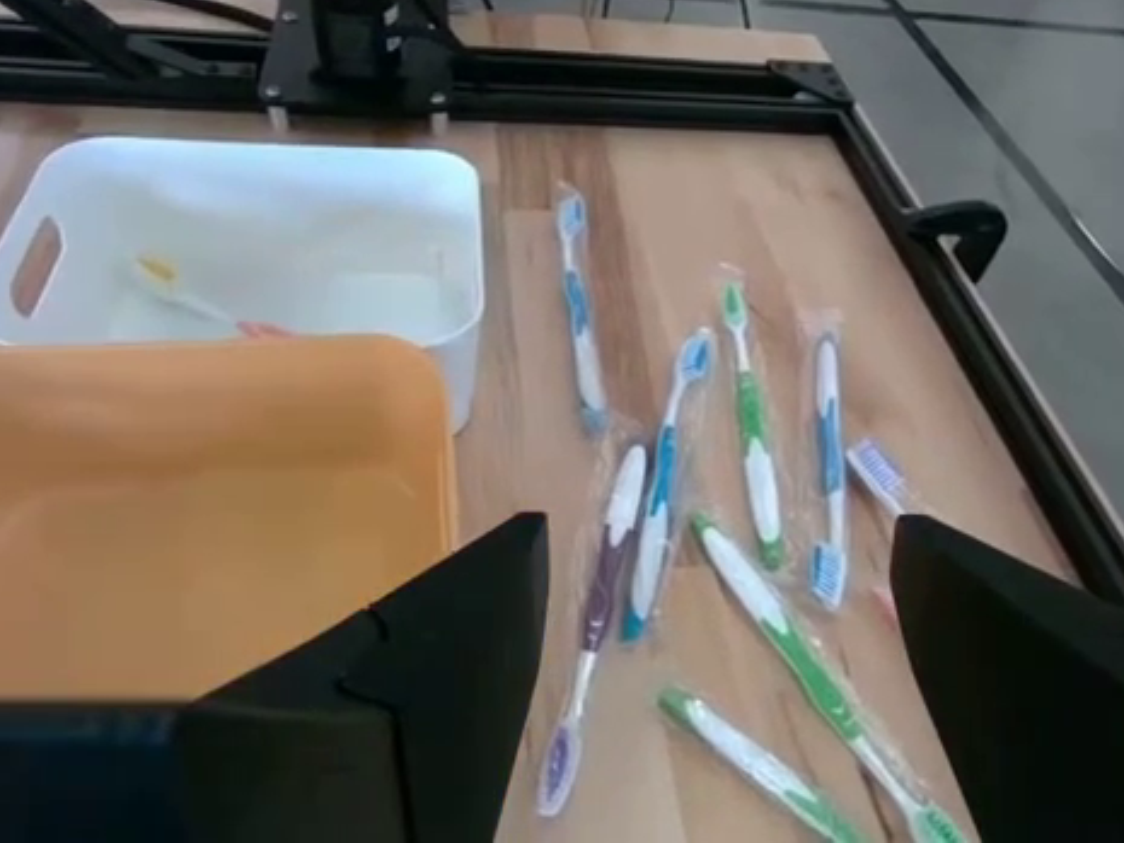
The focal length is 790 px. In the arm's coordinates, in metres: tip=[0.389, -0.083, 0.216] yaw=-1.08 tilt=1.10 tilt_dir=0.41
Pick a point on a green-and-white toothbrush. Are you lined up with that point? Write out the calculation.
Green-and-white toothbrush: pixel (779, 624)
Spot straight below the gripper: below the picture
Offset right in the picture ~ 0.084 m
Offset up in the picture ~ 0.104 m
Picture right, in the arm's axes = (cos(yaw), sin(yaw)) = (cos(-1.08), sin(-1.08)) = (0.471, -0.882)
Picture up, in the arm's axes = (-sin(yaw), cos(yaw)) = (0.882, 0.471)
Move = offset right * picture right + offset up * picture up = 0.084 * (0.471, -0.882) + 0.104 * (0.882, 0.471) = (0.131, -0.025) m
Target = tip + move = (0.389, -0.083) + (0.131, -0.025) = (0.520, -0.108) m
Distance to move = sqrt(0.131**2 + (-0.025)**2) = 0.133 m
Lined up (within 0.02 m)? 0.133 >= 0.02, so no
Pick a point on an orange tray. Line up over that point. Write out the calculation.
Orange tray: pixel (155, 503)
Spot straight below the gripper: below the picture
Offset right in the picture ~ -0.192 m
Offset up in the picture ~ 0.138 m
Picture right, in the arm's axes = (cos(yaw), sin(yaw)) = (cos(-1.08), sin(-1.08)) = (0.471, -0.882)
Picture up, in the arm's axes = (-sin(yaw), cos(yaw)) = (0.882, 0.471)
Move = offset right * picture right + offset up * picture up = -0.192 * (0.471, -0.882) + 0.138 * (0.882, 0.471) = (0.031, 0.234) m
Target = tip + move = (0.389, -0.083) + (0.031, 0.234) = (0.420, 0.151) m
Distance to move = sqrt(0.031**2 + 0.234**2) = 0.236 m
Lined up to begin with (within 0.02 m)? 0.236 >= 0.02, so no
